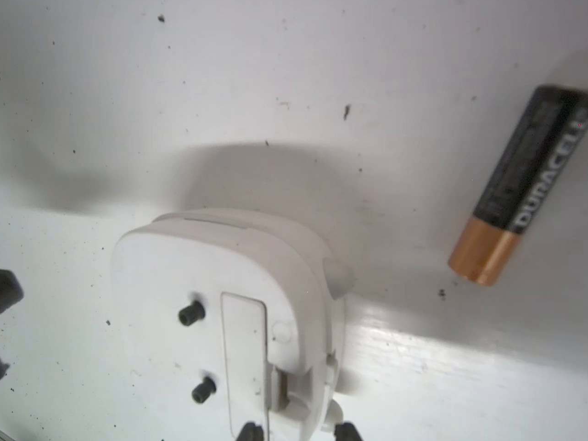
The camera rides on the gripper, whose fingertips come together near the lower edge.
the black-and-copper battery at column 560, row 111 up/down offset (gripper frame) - up by 3.4 in
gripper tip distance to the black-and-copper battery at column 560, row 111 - 4.1 in
